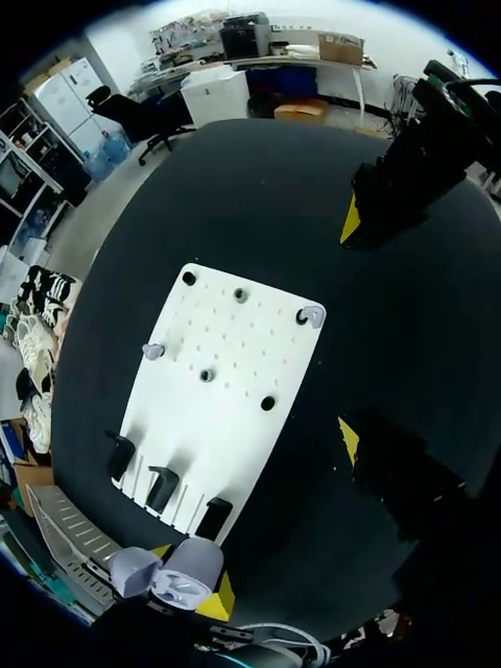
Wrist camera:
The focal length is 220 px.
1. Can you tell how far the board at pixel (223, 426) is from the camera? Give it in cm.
About 18.6 cm.
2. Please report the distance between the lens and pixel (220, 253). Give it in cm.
About 23.2 cm.
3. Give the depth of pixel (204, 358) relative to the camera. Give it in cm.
About 20.2 cm.
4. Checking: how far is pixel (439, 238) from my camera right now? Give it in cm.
About 20.4 cm.
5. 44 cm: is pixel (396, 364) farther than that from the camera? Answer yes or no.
No.
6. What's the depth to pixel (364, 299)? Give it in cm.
About 20.1 cm.
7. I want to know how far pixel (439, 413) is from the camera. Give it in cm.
About 16.6 cm.
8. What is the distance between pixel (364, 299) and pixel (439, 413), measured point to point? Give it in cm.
About 15.4 cm.
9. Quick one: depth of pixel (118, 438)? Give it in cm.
About 16.8 cm.
